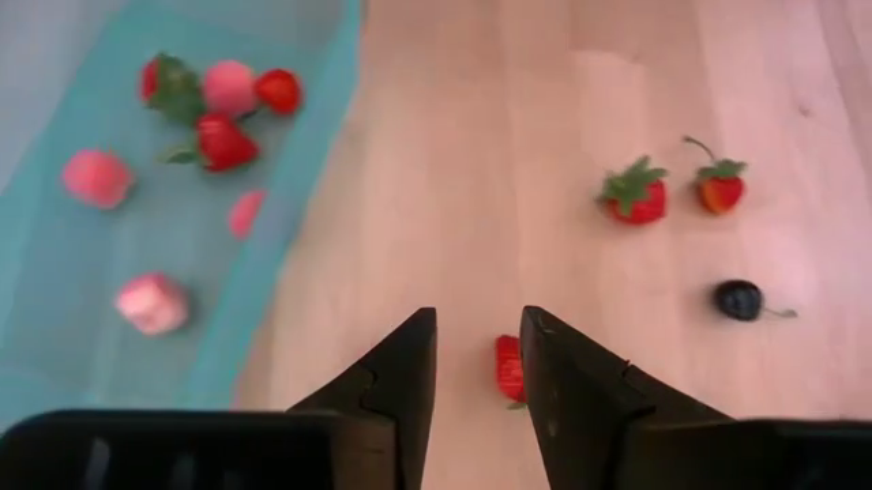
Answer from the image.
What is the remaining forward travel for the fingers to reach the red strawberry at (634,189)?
Approx. 15.4 cm

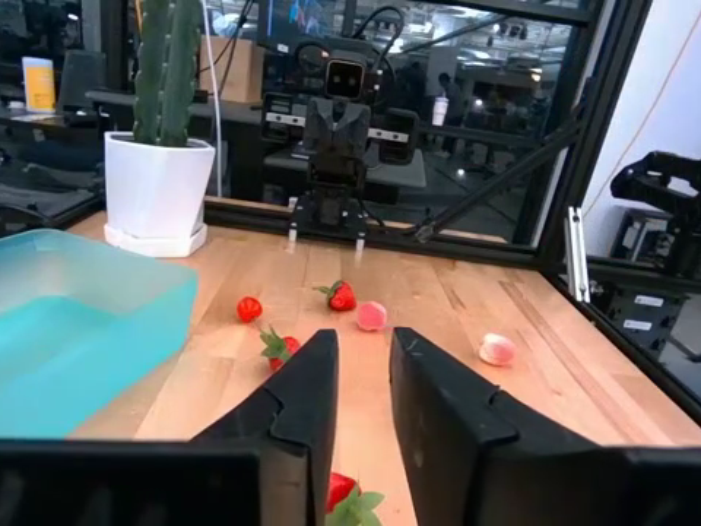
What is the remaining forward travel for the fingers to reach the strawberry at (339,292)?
Approx. 39.6 cm

